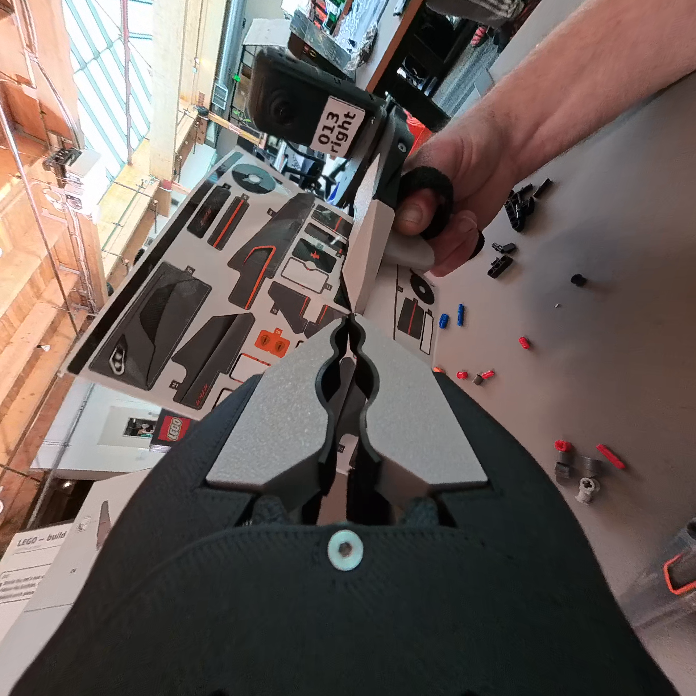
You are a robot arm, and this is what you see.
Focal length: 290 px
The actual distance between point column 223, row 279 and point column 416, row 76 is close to 2.90 metres.
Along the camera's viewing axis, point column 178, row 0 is 4.27 metres out.
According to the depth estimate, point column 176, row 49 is 4.64 metres from the camera.
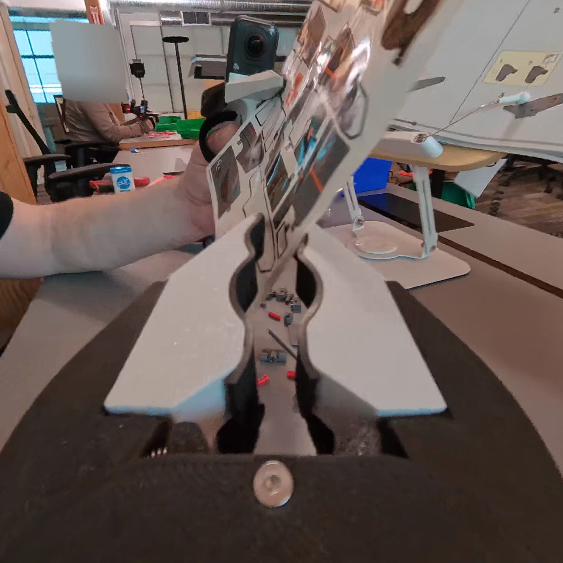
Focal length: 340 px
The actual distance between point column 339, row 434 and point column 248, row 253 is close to 0.06 metres.
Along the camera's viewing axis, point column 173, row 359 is 0.07 metres out.
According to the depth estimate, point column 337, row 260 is 0.10 metres from the camera.
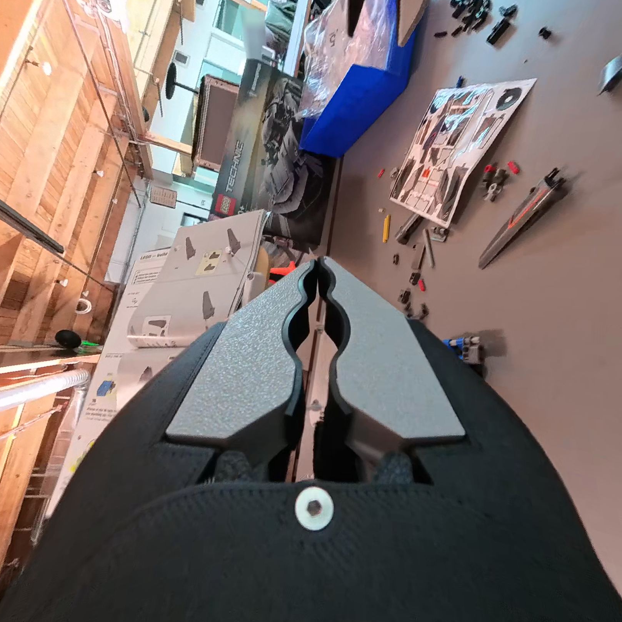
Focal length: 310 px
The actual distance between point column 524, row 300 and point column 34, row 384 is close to 5.38 metres.
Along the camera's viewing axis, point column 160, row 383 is 0.08 metres out.
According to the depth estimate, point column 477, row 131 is 0.31 metres from the camera.
